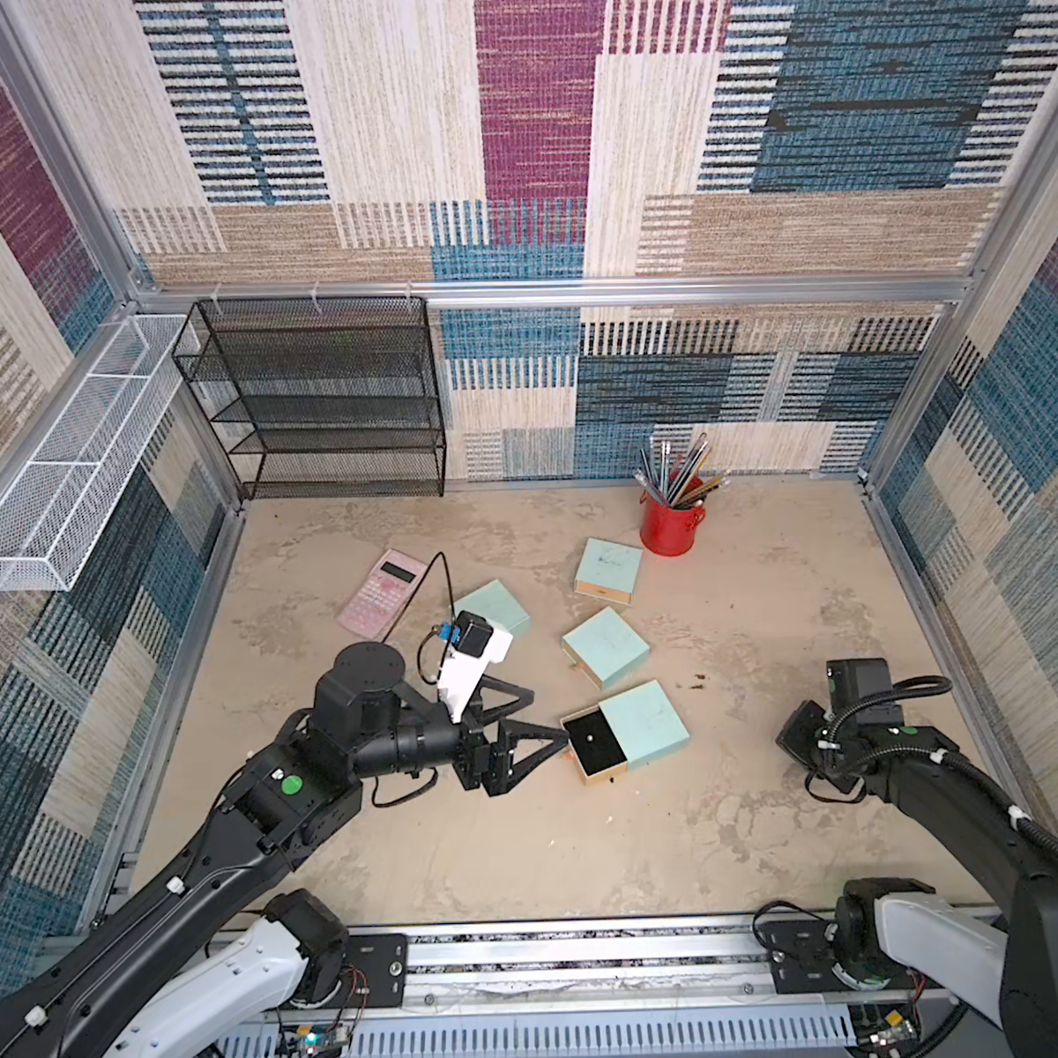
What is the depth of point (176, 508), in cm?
108.1
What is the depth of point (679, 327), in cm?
103.9
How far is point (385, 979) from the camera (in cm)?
74.0
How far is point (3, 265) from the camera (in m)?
0.730
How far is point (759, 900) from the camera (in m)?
0.793
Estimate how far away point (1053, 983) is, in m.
0.415
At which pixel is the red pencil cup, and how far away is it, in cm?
(668, 531), 111.2 cm
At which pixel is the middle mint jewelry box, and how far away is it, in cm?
(605, 647), 97.6 cm
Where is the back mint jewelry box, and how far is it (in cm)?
(606, 569), 107.3 cm
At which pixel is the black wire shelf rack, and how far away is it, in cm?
(323, 391), 110.8 cm
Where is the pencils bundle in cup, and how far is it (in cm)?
(678, 483), 109.0 cm
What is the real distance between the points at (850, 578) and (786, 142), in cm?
65.2
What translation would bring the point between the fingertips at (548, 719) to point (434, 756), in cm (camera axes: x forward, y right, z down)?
-6.8, -10.3, 1.5
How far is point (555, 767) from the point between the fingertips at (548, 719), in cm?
26.8
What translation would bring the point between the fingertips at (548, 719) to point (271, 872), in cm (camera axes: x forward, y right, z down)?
-17.6, -20.5, 6.5
